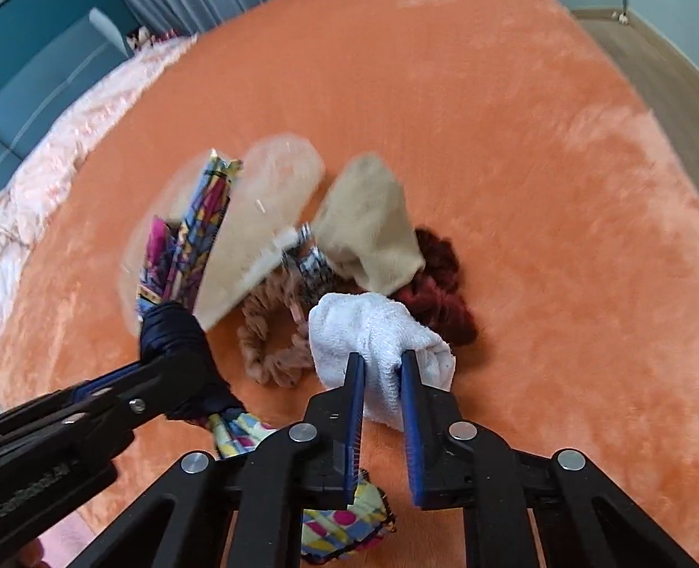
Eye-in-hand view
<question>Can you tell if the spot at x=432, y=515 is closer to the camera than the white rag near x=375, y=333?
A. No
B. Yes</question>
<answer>A.</answer>
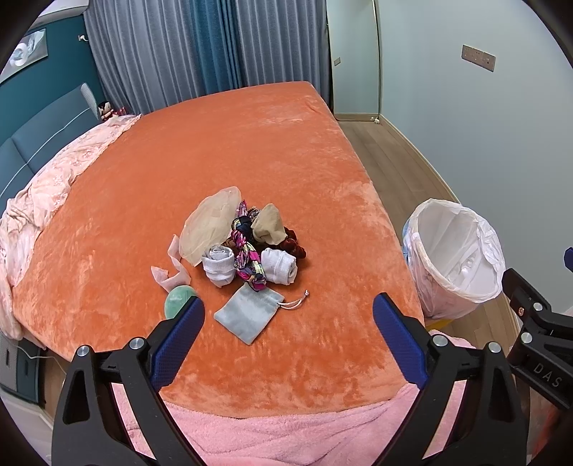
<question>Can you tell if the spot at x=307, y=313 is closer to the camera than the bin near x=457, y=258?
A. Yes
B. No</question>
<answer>A.</answer>
